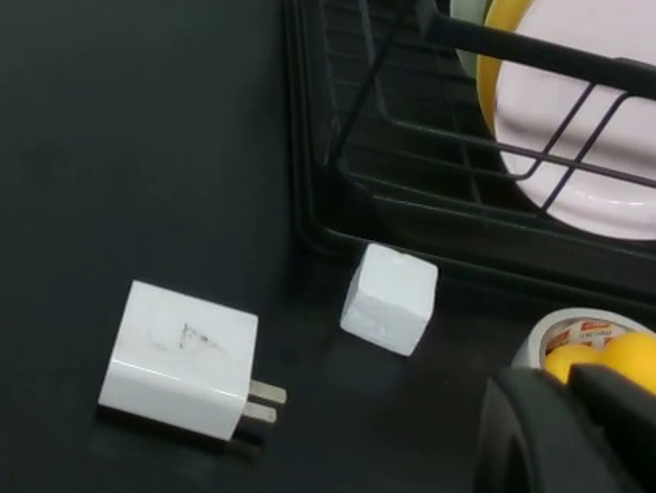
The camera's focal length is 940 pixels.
**Question:** To push the white charger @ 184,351 toward the white cube @ 391,292, should I put my hand on the left or right side of the white charger, as seen from the camera?
[1] right
[2] left
**Answer:** 2

**Question:** Held up as a printed transparency and seen from its printed side, which side of the white charger would the white cube @ 391,292 be on, left or right?
[1] right
[2] left
**Answer:** 1

**Question:** A crop window starts centred on the image; to bring it closer to the pink plate @ 620,0, should it slide left or right?
[1] right
[2] left
**Answer:** 1

